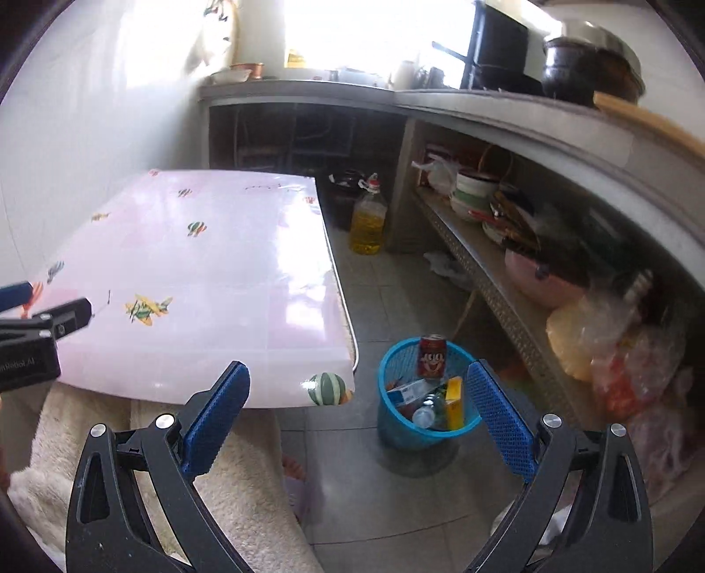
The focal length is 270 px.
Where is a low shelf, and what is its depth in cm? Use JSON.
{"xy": [489, 282], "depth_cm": 58.0}
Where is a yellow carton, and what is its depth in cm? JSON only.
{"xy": [455, 402], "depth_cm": 46.3}
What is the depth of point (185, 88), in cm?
68.1
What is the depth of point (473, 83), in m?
0.817
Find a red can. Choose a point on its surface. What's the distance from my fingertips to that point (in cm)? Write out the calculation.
Where the fingertips would meet: at (362, 365), depth ≈ 12.9 cm
Red can: at (432, 356), depth ≈ 53.9 cm
Forward = object depth − fingertip depth = 53.9 − 12.9 = 41.0 cm
Right of the fingertips ≈ 14.8 cm
Down from the fingertips ≈ 10.0 cm
Total distance = √(forward² + right² + down²) = √(41.0² + 14.8² + 10.0²) = 44.7 cm
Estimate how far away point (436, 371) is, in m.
0.538
